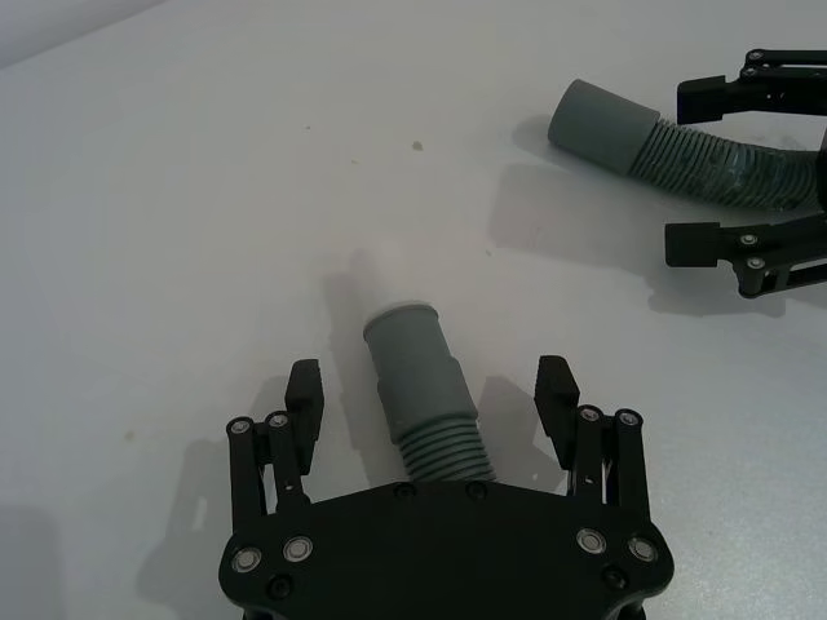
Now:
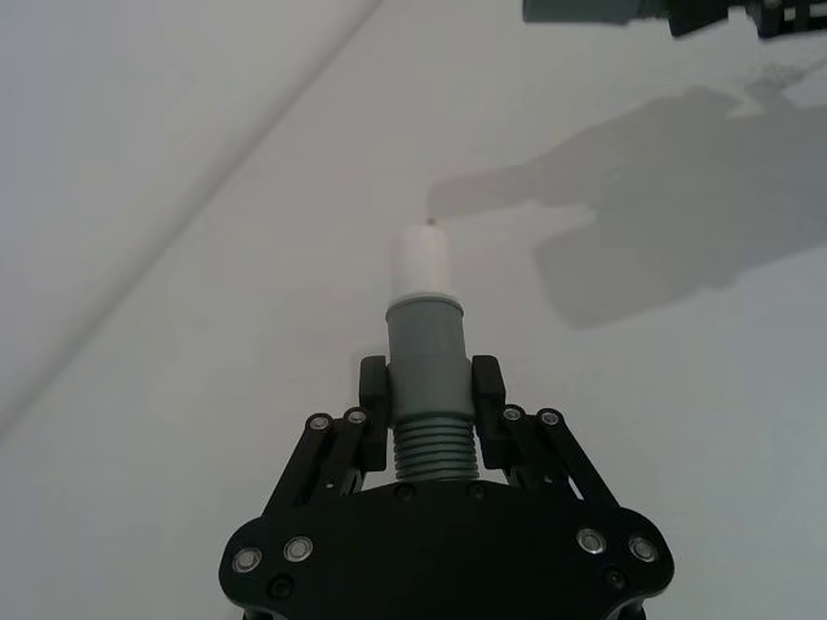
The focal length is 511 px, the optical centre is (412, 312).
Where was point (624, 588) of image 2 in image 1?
on the gripper
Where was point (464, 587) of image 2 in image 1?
on the gripper
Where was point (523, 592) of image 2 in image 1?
on the gripper
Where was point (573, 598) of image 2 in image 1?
on the gripper
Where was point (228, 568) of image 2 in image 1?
on the gripper
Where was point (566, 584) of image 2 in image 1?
on the gripper
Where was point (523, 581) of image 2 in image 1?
on the gripper
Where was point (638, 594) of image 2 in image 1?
on the gripper
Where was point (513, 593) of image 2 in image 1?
on the gripper
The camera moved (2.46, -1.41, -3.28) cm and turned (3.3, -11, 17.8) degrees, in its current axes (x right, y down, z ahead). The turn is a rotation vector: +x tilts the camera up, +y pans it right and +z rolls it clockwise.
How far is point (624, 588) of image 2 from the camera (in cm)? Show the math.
Match in image 1: it moves with the camera, so can't triangulate
Depth ≈ 8.5 cm
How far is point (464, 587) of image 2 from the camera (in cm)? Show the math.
Match in image 1: it moves with the camera, so can't triangulate
Depth ≈ 8.5 cm
